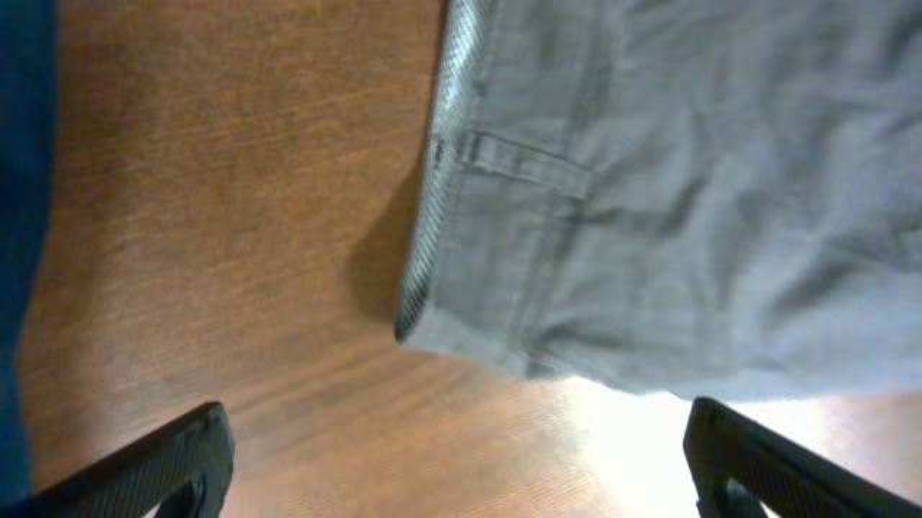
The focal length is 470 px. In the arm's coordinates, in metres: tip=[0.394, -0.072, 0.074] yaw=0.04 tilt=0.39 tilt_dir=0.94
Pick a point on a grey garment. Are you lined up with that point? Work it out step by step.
Grey garment: pixel (667, 246)
Going straight down, the gripper lands at: (408, 324)
Gap right in the picture ≈ 0.110 m
Gap up in the picture ≈ 0.024 m
Picture right, in the arm's axes = (cos(yaw), sin(yaw)) = (cos(0.04), sin(0.04)) = (0.999, 0.040)
Picture up, in the arm's axes = (-sin(yaw), cos(yaw)) = (-0.040, 0.999)
Move = gap right × picture right + gap up × picture up = 0.110 × (0.999, 0.040) + 0.024 × (-0.040, 0.999) = (0.109, 0.028) m
New position = tip + move = (0.394, -0.072) + (0.109, 0.028) = (0.503, -0.044) m
Distance to move = √(0.109² + 0.028²) = 0.113 m
Lined up (within 0.02 m)? 0.113 ≥ 0.02, so no
